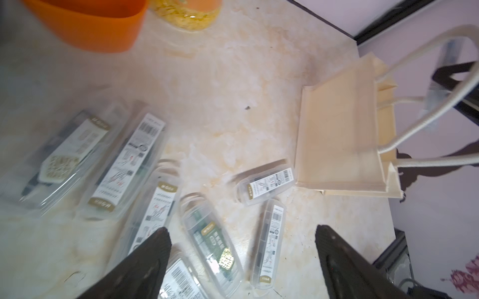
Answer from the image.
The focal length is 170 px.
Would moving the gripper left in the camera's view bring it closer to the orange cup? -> yes
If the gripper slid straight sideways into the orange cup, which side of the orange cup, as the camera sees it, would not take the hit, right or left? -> left
